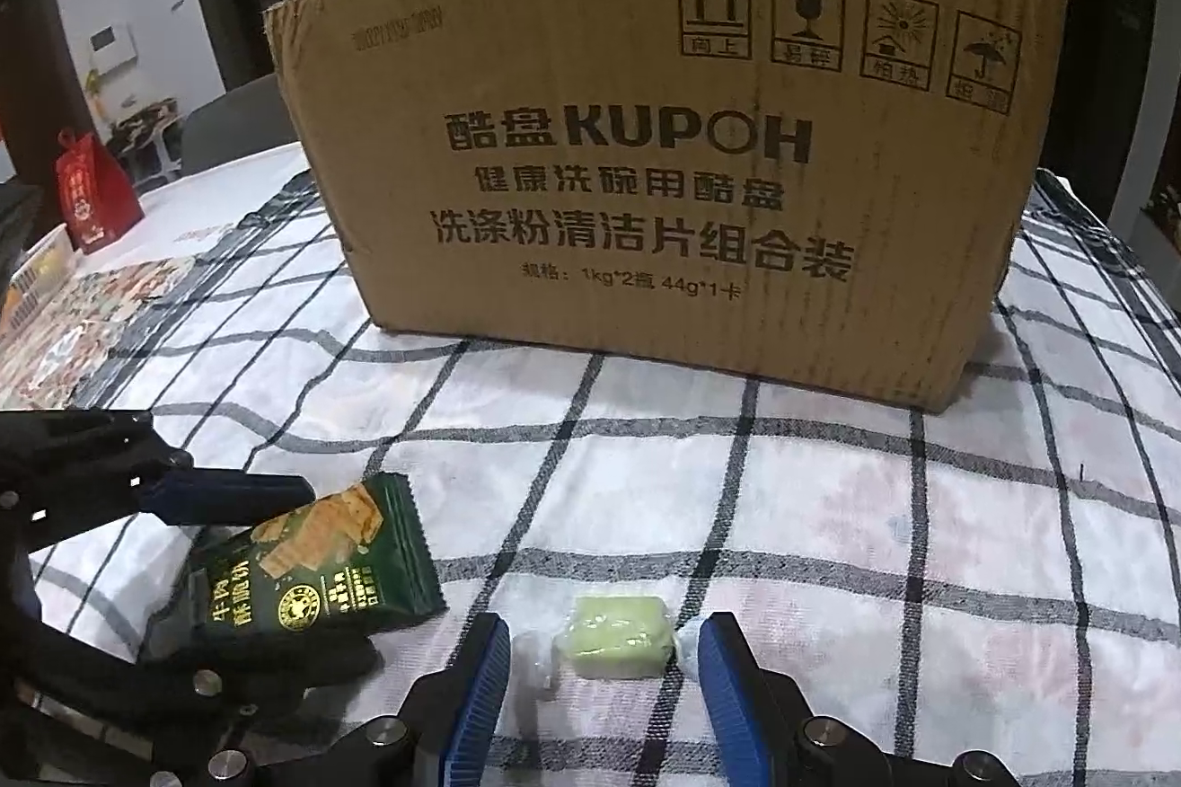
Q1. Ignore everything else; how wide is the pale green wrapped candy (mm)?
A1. approximately 28 millimetres

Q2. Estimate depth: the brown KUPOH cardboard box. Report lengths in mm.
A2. approximately 137 millimetres

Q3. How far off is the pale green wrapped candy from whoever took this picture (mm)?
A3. approximately 126 millimetres

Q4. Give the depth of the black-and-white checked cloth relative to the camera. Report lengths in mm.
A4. approximately 130 millimetres

